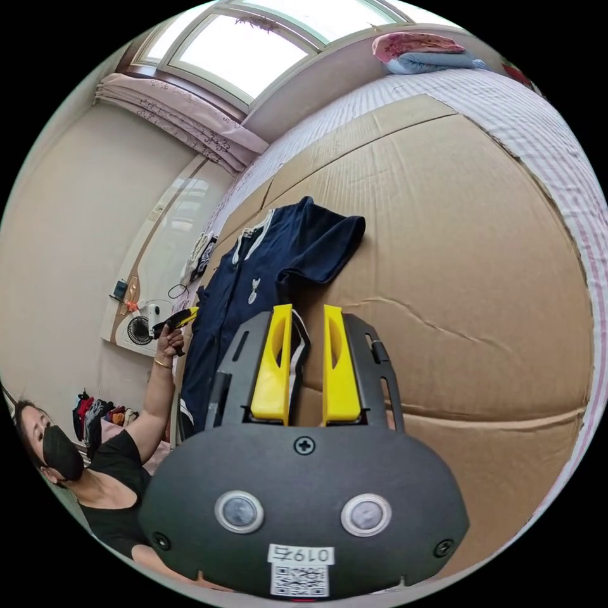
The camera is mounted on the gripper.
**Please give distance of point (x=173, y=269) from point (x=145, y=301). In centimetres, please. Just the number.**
41.6

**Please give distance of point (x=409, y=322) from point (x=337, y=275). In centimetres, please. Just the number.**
13.3

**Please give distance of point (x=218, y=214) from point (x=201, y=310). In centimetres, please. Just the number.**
140.0

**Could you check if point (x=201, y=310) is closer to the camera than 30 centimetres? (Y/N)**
N

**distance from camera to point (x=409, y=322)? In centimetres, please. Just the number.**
17.5

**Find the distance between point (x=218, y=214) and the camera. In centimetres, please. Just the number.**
158.5

